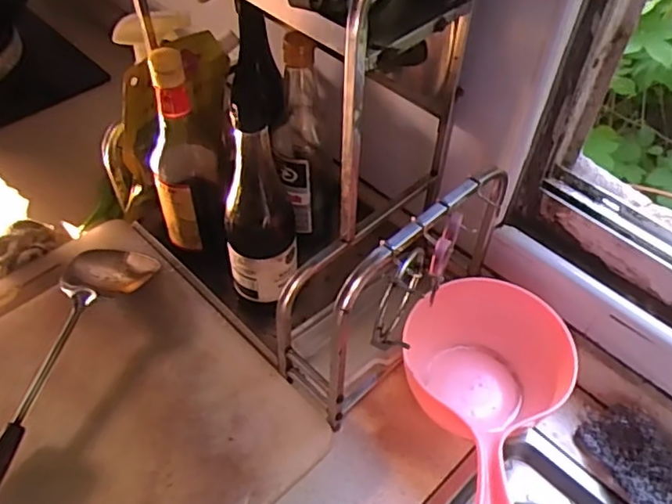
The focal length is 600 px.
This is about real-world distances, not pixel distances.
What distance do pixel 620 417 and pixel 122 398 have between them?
48.1 cm

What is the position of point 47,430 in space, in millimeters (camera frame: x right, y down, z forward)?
(-260, 161, 541)

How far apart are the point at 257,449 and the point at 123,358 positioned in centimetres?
16.5

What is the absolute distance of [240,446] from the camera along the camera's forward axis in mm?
554

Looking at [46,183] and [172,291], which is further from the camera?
[46,183]

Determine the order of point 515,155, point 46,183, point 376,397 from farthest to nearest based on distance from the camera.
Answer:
1. point 46,183
2. point 376,397
3. point 515,155

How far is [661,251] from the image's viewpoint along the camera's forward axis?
537mm

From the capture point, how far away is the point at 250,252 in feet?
1.87

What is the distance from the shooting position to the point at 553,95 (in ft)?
1.65

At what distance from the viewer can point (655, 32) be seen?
1099mm

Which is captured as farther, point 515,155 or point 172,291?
point 172,291

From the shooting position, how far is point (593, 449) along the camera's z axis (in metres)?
0.57

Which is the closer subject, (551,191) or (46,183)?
(551,191)

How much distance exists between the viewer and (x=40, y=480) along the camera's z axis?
1.703 feet

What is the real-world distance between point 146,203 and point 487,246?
373 mm

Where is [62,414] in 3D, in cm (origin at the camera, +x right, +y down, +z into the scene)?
(-25.2, 15.0, 55.3)

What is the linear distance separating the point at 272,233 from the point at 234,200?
0.156ft

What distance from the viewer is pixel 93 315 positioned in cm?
60.8

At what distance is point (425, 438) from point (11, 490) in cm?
37.1

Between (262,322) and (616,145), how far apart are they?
0.89m

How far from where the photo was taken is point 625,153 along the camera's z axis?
4.180ft

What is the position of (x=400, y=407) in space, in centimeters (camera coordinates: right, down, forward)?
(6.5, 15.7, 60.6)

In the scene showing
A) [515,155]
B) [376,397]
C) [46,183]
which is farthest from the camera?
[46,183]
